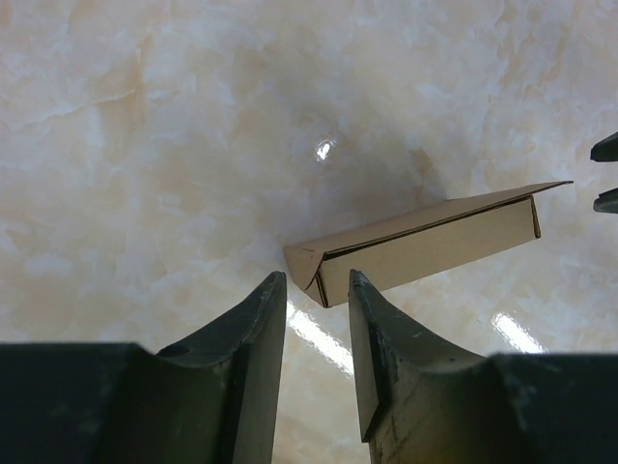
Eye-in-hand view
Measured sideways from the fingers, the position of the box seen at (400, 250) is 4.2 centimeters right.
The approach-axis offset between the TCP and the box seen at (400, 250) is 3.3 centimeters.
